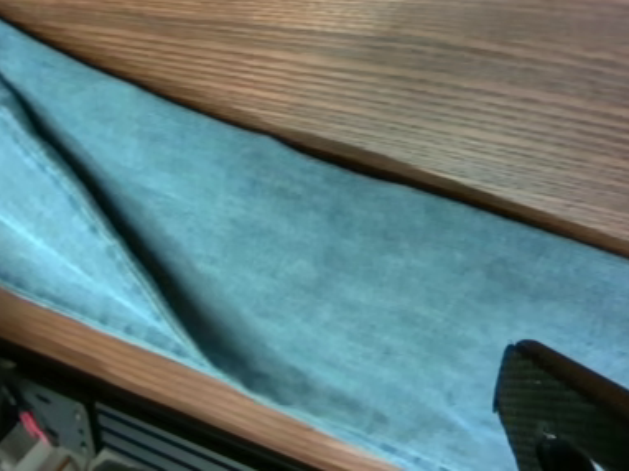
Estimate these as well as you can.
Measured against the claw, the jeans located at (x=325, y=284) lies right.
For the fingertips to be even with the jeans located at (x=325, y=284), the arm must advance 17.0 centimetres.
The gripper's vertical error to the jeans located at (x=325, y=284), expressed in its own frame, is 10.6 centimetres down.
